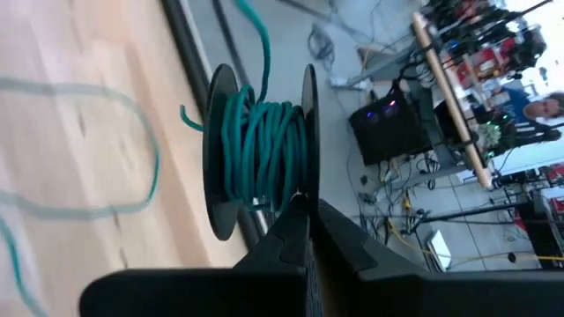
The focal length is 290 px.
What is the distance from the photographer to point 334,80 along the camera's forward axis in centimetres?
242.5

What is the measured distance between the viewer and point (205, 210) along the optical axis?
31.5cm

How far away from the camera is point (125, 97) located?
291 mm

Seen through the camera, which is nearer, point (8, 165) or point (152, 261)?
point (8, 165)

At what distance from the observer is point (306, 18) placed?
2.443 metres

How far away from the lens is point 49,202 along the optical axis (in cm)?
22.0

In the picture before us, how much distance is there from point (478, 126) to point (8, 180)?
2.246 meters

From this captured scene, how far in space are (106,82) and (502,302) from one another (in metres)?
0.333

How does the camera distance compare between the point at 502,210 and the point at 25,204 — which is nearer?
the point at 25,204

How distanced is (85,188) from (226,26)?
5.340ft

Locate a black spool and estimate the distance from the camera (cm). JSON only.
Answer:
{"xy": [218, 163], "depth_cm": 11.3}

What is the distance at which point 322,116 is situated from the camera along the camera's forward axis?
212.1 centimetres

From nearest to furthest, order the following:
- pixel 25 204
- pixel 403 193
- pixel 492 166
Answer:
1. pixel 25 204
2. pixel 492 166
3. pixel 403 193

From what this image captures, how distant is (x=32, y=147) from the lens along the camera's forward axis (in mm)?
223

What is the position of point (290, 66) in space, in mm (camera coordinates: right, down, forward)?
(51, -663, 2012)

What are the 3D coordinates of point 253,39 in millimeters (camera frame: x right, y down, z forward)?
(-189, -766, 1795)

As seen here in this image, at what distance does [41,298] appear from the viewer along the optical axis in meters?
0.199

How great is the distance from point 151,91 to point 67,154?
0.364 feet
